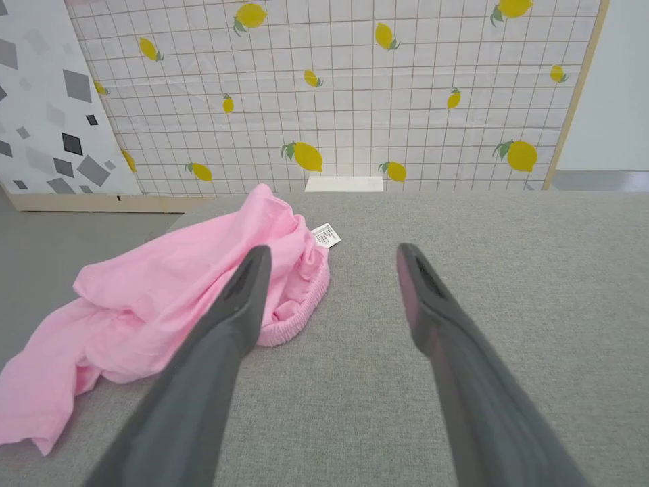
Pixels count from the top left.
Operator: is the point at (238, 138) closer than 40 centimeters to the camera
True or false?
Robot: False.
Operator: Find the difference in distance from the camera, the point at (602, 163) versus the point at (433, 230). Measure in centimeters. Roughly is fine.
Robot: Around 67 centimeters.
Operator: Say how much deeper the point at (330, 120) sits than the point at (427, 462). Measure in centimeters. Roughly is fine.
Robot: Around 68 centimeters.
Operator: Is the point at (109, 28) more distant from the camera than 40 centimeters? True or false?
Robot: True.
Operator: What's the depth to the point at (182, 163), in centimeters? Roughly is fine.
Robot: Around 100 centimeters.
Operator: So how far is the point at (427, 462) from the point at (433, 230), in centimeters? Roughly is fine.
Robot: Around 23 centimeters.
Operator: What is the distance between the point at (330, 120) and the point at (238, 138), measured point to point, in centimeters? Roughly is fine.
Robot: Around 27 centimeters.
